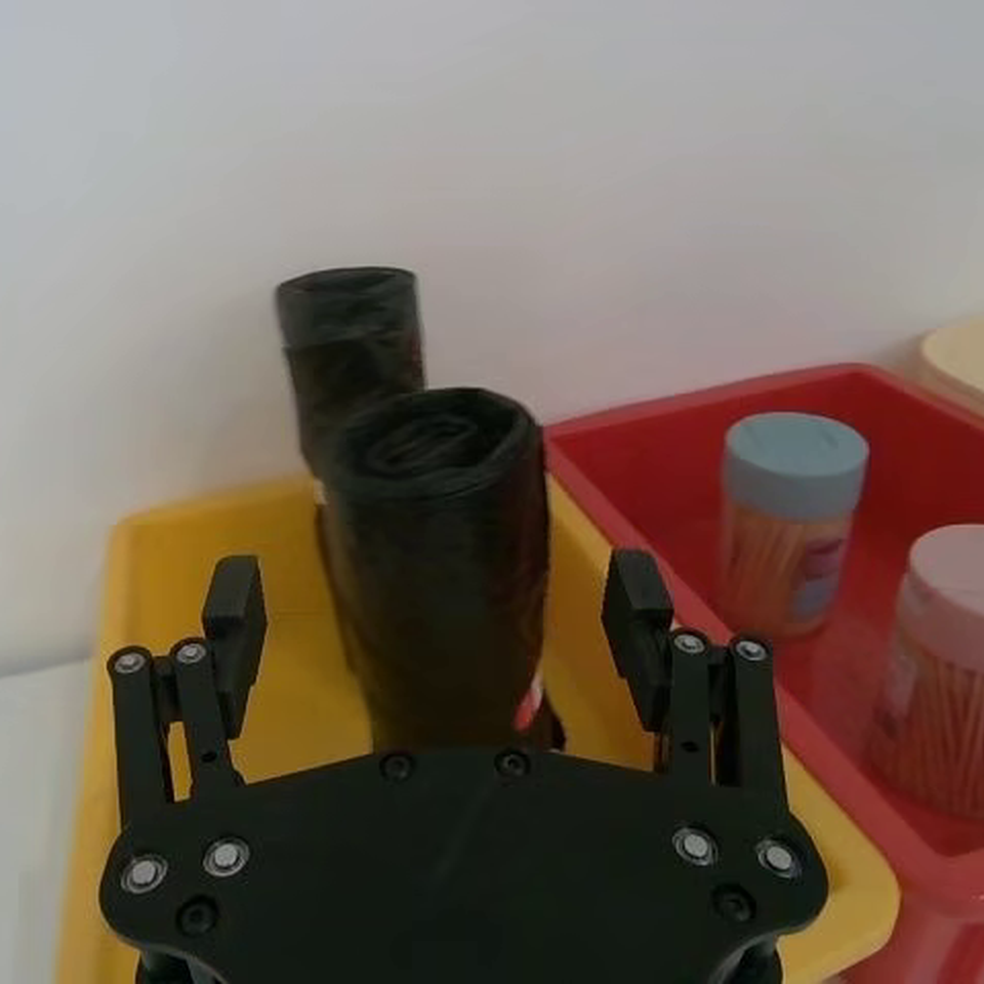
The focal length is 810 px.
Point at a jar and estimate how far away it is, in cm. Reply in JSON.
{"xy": [792, 466], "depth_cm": 30.6}
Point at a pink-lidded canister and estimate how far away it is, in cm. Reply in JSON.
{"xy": [974, 691], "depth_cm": 23.8}
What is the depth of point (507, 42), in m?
0.289
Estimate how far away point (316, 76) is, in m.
0.275
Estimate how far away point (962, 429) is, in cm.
34.9
